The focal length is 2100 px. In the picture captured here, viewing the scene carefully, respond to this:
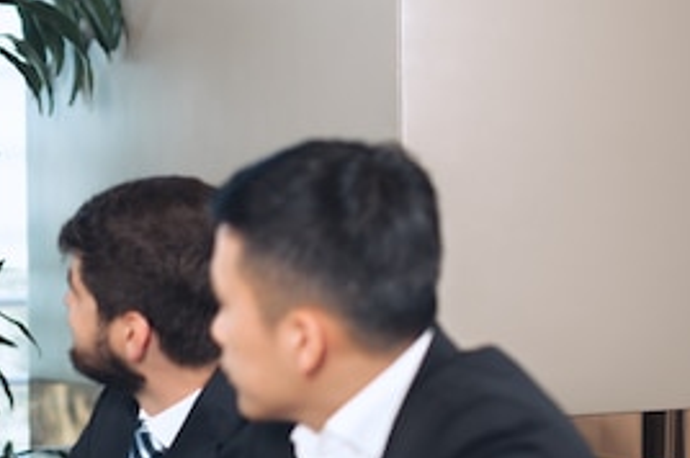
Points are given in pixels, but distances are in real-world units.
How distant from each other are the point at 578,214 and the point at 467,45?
0.43 metres

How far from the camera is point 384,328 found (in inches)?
79.2

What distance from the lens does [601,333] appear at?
4.32 m

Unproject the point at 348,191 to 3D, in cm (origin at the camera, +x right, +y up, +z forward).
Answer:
(0, 4, 200)

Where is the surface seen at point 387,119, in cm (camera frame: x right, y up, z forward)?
(8, 21, 410)

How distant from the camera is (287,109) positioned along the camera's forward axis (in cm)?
438

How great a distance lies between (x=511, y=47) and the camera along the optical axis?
4174 millimetres

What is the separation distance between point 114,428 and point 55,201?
2.58m

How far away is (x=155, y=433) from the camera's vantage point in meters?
2.79

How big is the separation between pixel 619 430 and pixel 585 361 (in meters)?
0.18

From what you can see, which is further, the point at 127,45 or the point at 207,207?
the point at 127,45

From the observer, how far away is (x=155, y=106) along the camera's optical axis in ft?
16.1

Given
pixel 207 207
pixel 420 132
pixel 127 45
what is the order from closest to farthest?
pixel 207 207 → pixel 420 132 → pixel 127 45

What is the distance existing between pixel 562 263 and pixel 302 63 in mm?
674

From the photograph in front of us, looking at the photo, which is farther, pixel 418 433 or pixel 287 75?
pixel 287 75

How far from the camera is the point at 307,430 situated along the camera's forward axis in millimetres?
2110

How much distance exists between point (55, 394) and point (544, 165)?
1.81 metres

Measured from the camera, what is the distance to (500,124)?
4.17 meters

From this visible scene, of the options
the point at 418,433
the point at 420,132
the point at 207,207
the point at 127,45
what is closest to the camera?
the point at 418,433

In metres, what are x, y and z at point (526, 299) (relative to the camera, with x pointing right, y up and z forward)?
(0.36, -0.14, 4.22)

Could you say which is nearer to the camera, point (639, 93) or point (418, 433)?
point (418, 433)

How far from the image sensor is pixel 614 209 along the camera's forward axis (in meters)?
4.31

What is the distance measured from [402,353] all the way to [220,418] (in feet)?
2.18
